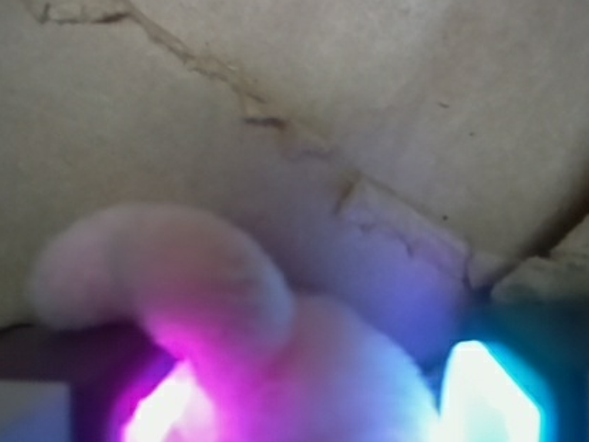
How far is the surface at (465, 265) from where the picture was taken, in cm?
7.4

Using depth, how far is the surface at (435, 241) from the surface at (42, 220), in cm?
6.2

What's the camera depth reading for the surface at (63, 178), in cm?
7.3

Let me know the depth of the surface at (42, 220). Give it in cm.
7.4

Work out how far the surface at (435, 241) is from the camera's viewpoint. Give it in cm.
7.4

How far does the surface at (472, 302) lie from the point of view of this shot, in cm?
7.6

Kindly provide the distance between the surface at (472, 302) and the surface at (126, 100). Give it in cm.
6.3

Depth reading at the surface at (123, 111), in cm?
7.0

